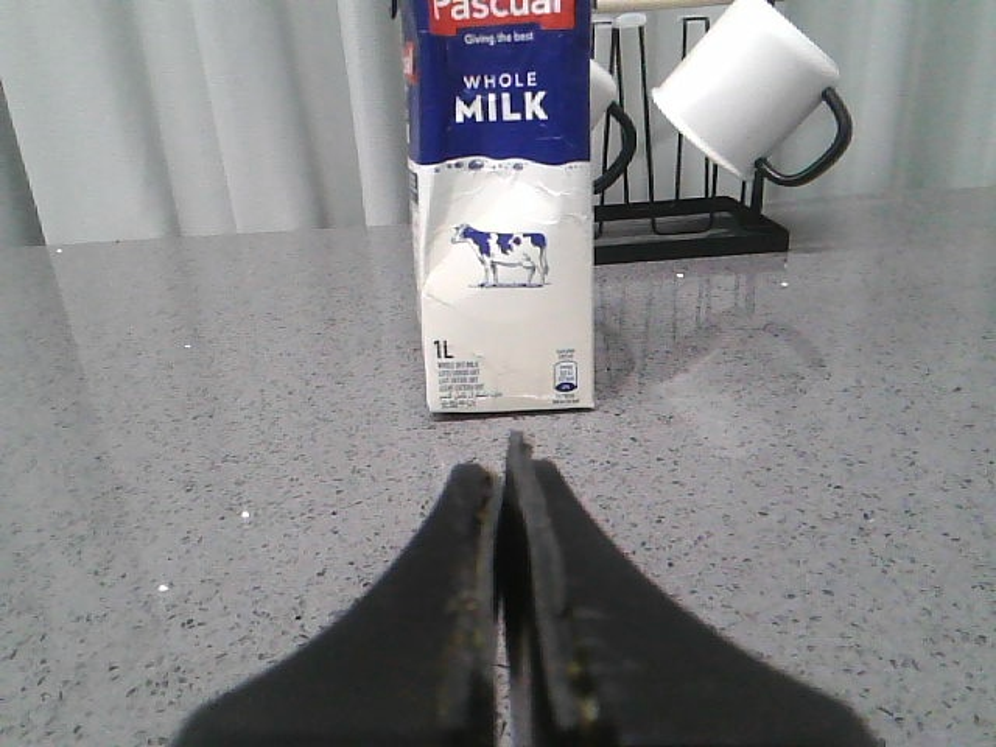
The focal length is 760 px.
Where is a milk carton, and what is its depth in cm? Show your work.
Position in the image: (503, 217)
Edge pixels: (411, 206), (590, 204)
Size in the image = sqrt((590 - 411)**2 + (206 - 204)**2) = 179 px
True size ~ 7.2 cm
Distance from the camera = focal length * true size / size in the image = 760 * 7.2 / 179 = 30.6 cm
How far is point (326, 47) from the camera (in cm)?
66.6
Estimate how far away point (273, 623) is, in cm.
23.1
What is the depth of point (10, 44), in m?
0.636
